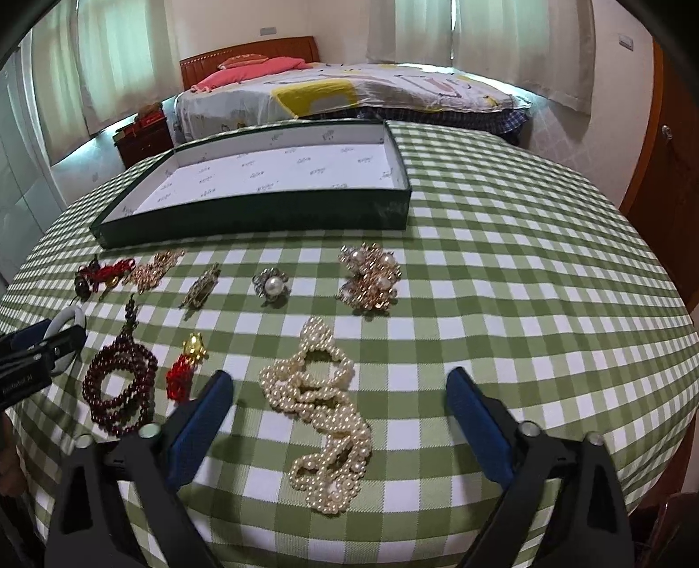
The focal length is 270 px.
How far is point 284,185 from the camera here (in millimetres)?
260

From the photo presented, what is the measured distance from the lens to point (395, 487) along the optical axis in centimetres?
8.8

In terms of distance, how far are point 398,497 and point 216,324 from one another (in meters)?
0.14

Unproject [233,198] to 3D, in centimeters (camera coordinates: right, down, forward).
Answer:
(-8.5, -6.4, 18.1)

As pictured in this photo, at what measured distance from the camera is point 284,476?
9.1cm

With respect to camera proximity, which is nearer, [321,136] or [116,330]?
[116,330]

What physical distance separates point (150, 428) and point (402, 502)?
9.8 cm

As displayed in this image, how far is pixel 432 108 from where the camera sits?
741 millimetres

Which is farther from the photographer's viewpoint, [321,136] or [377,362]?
[321,136]

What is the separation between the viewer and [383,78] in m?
0.73

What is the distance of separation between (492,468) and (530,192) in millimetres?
319

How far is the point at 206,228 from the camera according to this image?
0.670 ft

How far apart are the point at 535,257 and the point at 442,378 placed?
0.460 feet

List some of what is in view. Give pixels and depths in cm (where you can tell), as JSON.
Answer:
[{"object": "pearl ring", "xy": [272, 284]}, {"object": "small red-gold charm", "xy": [187, 367], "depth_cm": 12.2}, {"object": "pearl necklace", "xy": [323, 416]}, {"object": "dark red bead string", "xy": [120, 389]}]

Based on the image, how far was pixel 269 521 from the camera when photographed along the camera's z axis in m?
0.08

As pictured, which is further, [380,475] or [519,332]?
[519,332]

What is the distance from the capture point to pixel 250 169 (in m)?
0.30

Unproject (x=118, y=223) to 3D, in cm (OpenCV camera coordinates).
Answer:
(-22.3, -6.4, 18.9)
